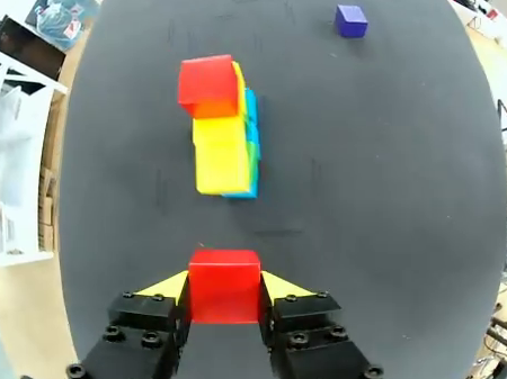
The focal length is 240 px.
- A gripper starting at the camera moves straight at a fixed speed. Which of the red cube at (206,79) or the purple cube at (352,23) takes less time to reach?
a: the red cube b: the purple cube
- a: the red cube
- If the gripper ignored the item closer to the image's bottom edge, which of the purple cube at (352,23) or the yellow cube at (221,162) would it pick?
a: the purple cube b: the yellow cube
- a: the purple cube
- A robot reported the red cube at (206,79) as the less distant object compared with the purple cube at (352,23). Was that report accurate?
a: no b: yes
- b: yes
